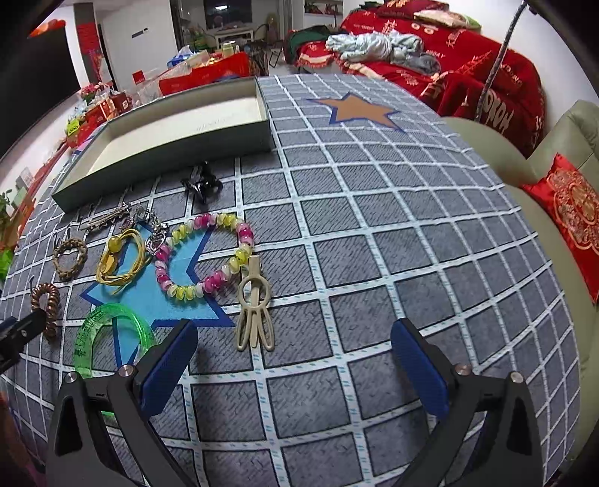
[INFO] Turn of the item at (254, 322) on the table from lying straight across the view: 87 deg
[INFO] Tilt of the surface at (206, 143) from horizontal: 90 deg
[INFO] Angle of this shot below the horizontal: 55 deg
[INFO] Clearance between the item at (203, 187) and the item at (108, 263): 5.3cm
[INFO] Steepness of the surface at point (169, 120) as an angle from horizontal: 1 deg
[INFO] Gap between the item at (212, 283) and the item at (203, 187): 1.2cm
